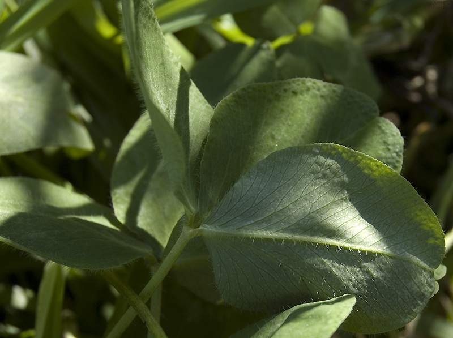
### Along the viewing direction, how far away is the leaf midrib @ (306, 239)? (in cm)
The depth is 7.5 cm.

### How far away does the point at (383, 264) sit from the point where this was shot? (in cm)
Its depth is about 7.4 cm.

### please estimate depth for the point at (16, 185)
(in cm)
It's roughly 8.7 cm from the lens.

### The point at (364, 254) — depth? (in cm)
I'd estimate 7.4 cm.

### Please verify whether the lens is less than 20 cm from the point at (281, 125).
Yes.

